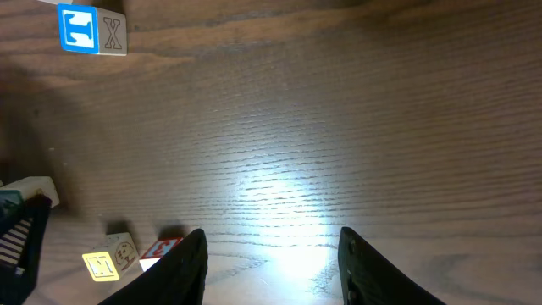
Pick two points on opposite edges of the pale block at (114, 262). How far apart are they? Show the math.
True size: about 3.4 cm
Opposite edges: (104, 242), (121, 276)
Size in the image = sqrt((121 - 104)^2 + (276 - 242)^2) = 38 px
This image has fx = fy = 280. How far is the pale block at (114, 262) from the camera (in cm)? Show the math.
Distance from the camera = focal length * true size / size in the image = 280 * 3.4 / 38 = 25.1 cm
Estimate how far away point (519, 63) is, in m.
0.171
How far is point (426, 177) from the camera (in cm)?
20.2
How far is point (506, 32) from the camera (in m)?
0.168
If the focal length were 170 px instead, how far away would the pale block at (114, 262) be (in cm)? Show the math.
Distance from the camera = focal length * true size / size in the image = 170 * 3.4 / 38 = 15.2 cm
